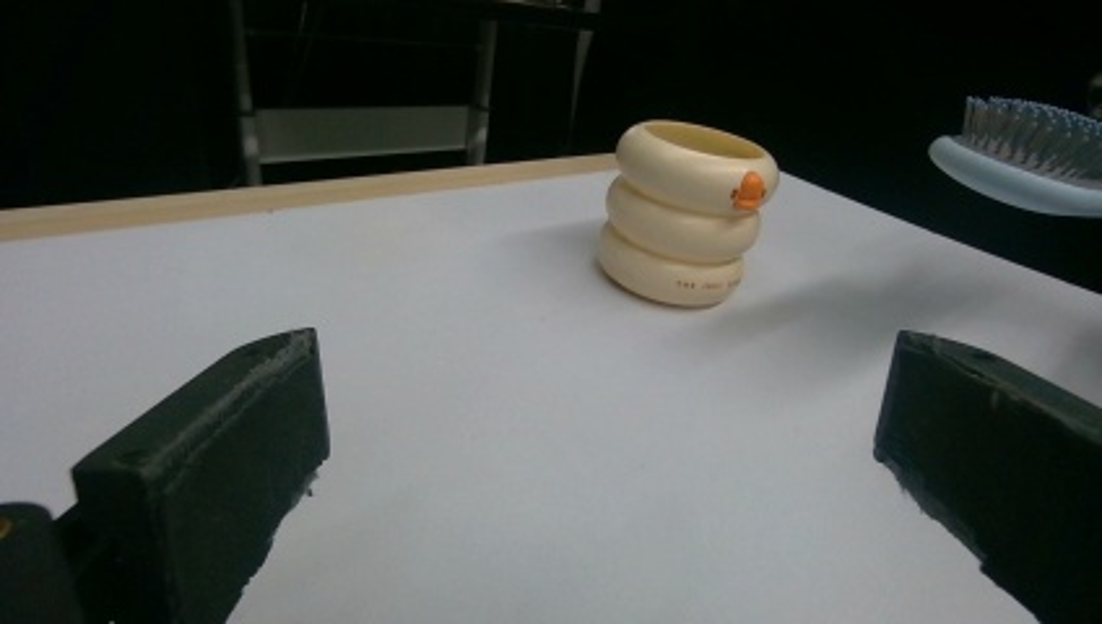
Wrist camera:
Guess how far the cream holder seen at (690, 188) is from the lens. It's about 32.6 centimeters away.
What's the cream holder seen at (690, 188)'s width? 9.6 centimeters wide.
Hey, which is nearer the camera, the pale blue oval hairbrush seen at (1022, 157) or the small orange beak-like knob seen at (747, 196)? The pale blue oval hairbrush is closer to the camera.
